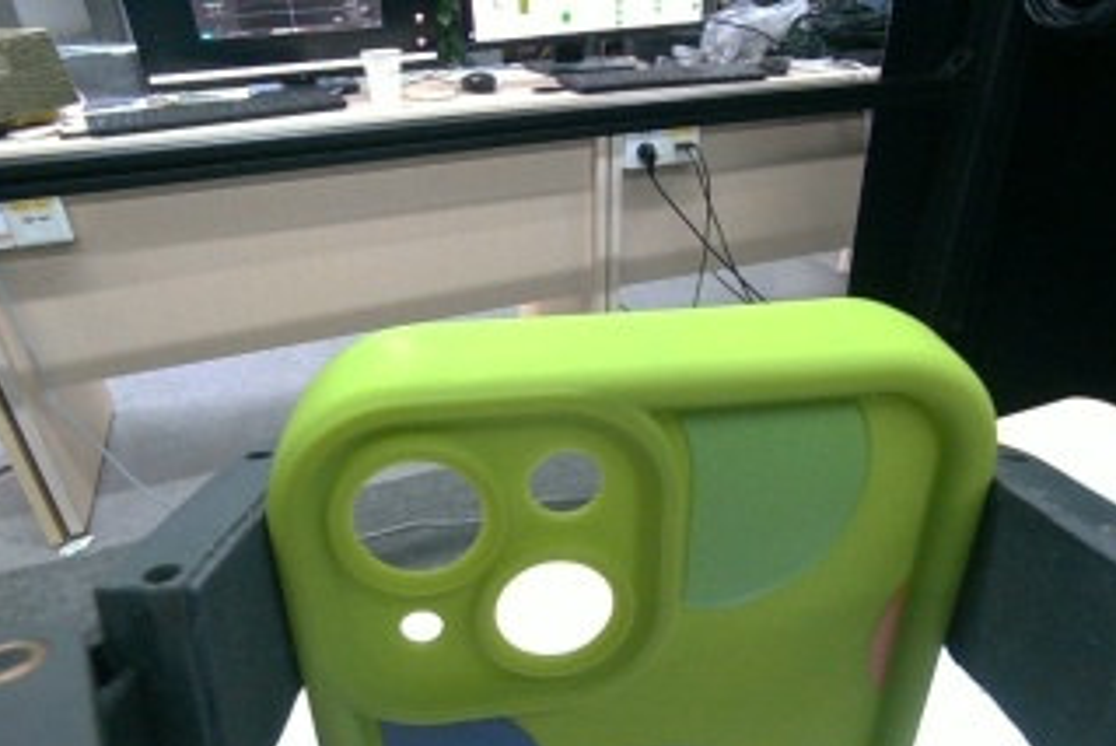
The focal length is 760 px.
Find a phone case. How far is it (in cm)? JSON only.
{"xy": [788, 513], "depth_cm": 7.9}
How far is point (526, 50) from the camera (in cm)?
173.7
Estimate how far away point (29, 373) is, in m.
1.356
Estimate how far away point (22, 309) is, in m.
1.300
